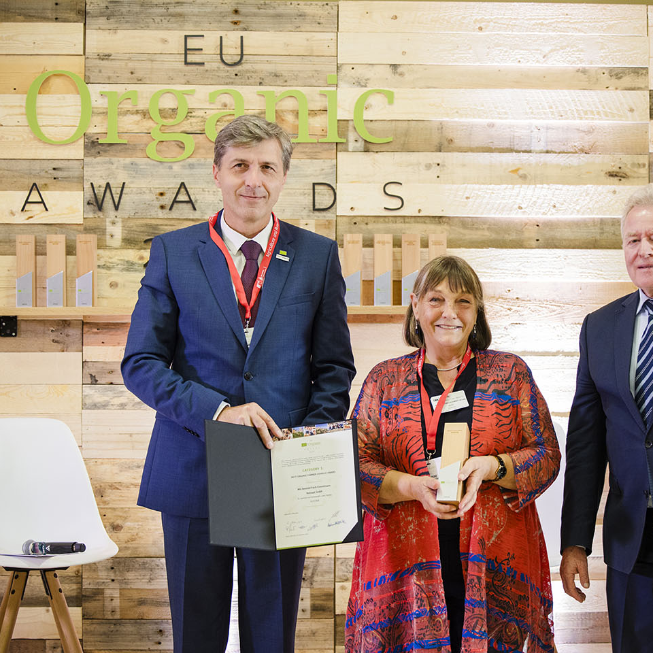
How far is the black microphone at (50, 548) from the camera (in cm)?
269.5
